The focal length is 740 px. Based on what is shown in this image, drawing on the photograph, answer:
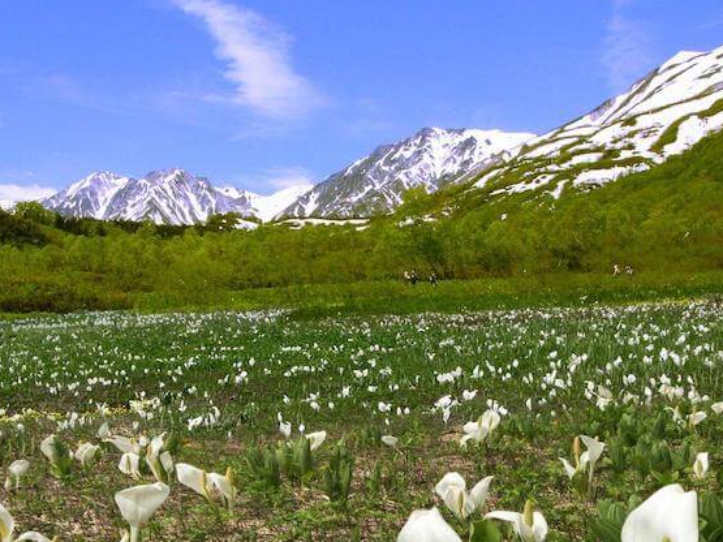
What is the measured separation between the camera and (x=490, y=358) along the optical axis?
14.3 meters

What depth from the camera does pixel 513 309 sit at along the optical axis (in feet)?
102

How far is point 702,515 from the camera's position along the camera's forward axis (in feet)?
11.3

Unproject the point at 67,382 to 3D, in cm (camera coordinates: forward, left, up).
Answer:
(1549, 595, -223)

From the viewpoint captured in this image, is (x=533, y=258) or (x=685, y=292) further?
(x=533, y=258)

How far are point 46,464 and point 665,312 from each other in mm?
19537

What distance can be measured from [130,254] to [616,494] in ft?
230

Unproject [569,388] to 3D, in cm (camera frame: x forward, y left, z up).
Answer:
(1021, -286, -160)

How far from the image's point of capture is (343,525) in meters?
4.82

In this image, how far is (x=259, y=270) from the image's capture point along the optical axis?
66.1 meters

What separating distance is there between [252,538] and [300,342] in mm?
16012

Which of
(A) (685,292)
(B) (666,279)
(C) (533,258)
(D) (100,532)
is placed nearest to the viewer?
(D) (100,532)

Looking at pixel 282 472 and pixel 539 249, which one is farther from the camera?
pixel 539 249

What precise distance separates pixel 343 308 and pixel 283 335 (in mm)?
13404

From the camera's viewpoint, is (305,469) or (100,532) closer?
(100,532)

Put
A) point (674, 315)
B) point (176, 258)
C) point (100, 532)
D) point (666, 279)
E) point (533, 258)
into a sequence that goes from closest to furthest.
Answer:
point (100, 532)
point (674, 315)
point (666, 279)
point (533, 258)
point (176, 258)

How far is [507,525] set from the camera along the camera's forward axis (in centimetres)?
409

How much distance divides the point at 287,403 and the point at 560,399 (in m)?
3.94

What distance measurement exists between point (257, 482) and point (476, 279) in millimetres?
48427

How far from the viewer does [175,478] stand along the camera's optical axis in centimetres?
574

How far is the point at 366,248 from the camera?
68725mm

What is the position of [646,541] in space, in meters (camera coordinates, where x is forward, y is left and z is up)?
(1.86, -0.70, -0.66)

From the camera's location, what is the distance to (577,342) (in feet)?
49.9
